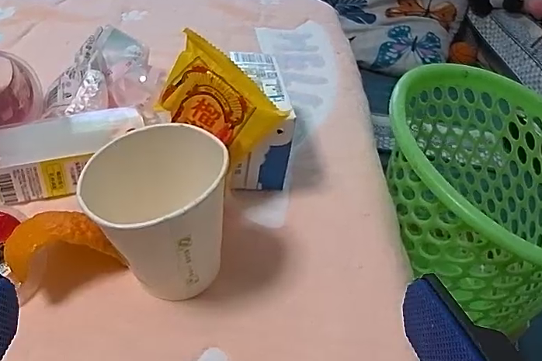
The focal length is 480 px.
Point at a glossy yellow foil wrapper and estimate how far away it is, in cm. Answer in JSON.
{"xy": [218, 101], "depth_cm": 30.4}
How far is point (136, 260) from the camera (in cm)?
23.5
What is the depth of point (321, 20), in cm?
65.9
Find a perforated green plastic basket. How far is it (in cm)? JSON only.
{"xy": [509, 186], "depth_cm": 47.6}
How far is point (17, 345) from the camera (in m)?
0.236
